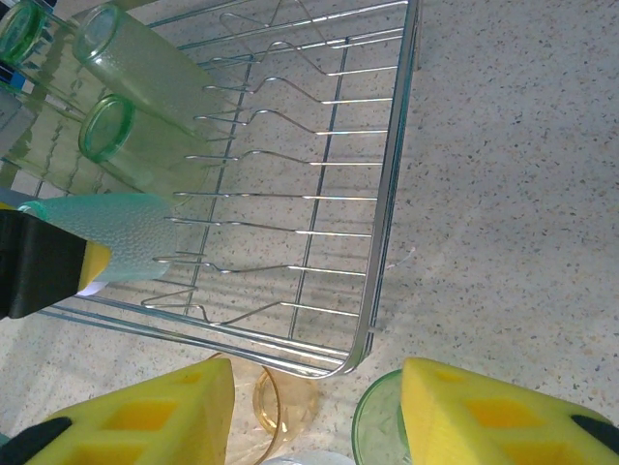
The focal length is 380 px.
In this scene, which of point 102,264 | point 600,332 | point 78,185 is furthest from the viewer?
point 78,185

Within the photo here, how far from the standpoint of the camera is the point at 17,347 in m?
0.470

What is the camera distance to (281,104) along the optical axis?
1.307 feet

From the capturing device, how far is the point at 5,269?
216 mm

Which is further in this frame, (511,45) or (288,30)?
(288,30)

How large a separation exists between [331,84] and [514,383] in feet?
0.993

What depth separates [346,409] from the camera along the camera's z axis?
0.283 m

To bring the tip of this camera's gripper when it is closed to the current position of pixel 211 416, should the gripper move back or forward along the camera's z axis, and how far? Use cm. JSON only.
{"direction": "back", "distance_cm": 1.7}

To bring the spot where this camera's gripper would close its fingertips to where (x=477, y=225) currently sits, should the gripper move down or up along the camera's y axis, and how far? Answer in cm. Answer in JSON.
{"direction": "up", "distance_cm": 4.3}

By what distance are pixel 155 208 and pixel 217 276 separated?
0.089m

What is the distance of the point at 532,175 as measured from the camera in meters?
0.275

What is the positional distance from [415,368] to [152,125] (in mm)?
315

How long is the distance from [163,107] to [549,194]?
13.12 inches

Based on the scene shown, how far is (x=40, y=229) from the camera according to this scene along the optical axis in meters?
0.226

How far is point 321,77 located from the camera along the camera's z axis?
387 mm

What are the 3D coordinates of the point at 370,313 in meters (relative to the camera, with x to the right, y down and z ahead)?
(0.030, 0.038, 0.186)

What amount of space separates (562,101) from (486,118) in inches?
2.06

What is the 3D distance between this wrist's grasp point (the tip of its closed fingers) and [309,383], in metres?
0.223

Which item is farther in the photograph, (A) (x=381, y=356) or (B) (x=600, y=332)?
(A) (x=381, y=356)

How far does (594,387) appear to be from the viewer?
22.6 cm

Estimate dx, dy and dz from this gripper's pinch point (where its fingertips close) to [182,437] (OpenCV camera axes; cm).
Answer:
(-2.2, -0.2, -3.2)

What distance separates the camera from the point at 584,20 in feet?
0.955

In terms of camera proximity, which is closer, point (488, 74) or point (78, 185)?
point (488, 74)

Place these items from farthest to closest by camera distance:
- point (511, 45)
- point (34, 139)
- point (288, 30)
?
point (288, 30) → point (34, 139) → point (511, 45)

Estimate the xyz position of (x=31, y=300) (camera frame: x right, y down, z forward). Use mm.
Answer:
(-170, 39, 228)

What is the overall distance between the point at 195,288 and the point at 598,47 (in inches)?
15.40

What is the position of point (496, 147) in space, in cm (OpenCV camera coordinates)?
(14.4, -6.9, 29.2)
